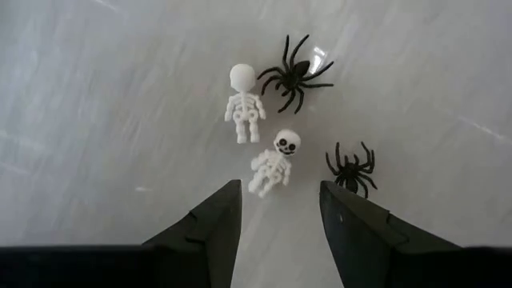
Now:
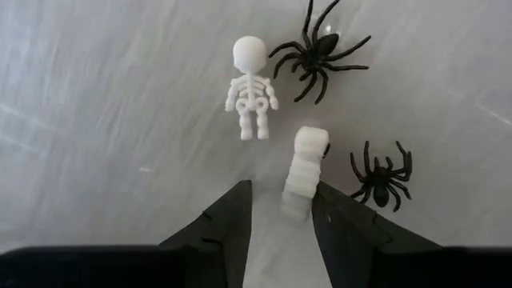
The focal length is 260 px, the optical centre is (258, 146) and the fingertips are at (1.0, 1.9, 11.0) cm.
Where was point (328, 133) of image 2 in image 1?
[299, 136]
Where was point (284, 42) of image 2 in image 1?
[268, 67]
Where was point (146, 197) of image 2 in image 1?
[158, 193]
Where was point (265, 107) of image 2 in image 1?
[255, 117]
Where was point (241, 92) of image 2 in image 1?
[236, 106]
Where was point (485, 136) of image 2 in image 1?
[428, 136]
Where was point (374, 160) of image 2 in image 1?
[344, 157]
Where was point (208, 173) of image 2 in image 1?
[210, 171]
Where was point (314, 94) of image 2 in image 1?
[293, 106]
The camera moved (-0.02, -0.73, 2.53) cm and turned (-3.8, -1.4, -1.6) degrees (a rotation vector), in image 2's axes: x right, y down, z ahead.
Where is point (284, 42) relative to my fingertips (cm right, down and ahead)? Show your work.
Match in image 1: (268, 67)
Lens distortion: small
With the camera's turn undone = (268, 67) rotated by (3.8, 1.4, 1.6) degrees = (277, 48)
Shift in x = 277 − 284 = -7 px, too small to triangulate
Depth ≈ 9.1 cm
Right of the camera = (x − centre x) × depth / focal length = (284 − 258) × 9.1 / 260 = 0.9 cm
Down from the camera = (y − centre y) × depth / focal length = (42 − 146) × 9.1 / 260 = -3.6 cm
From the fingertips = (right, down, depth) − fingertips = (0.9, -3.6, 9.1) − (1.0, 1.9, 11.0) = (-0.1, -5.5, -1.9) cm
Would the fingertips close on that exact spot? no
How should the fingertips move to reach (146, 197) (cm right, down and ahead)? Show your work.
Match in image 1: (158, 193)
Lens distortion: small
With the camera's turn undone = (158, 193) rotated by (3.8, 1.4, 1.6) degrees = (165, 172)
Shift in y = 172 − 197 = -25 px
Pixels from centre = 172 − 146 = 26 px
Depth = (focal length × move down − pixels from centre × move ahead) / shift = (260 × (-0.73) − 26 × 2.53) / (-25) = (-189.8 − 65.78) / (-25) = -255.58 / (-25) = 10.2 cm
Right of the camera = (x − centre x) × depth / focal length = (146 − 258) × 10.2 / 260 = -4.4 cm
Down from the camera = (y − centre y) × depth / focal length = (197 − 146) × 10.2 / 260 = 2.0 cm
From the fingertips = (right, down, depth) − fingertips = (-4.4, 2.0, 10.2) − (1.0, 1.9, 11.0) = (-5.4, 0.1, -0.8) cm
Would the fingertips close on that exact spot? no
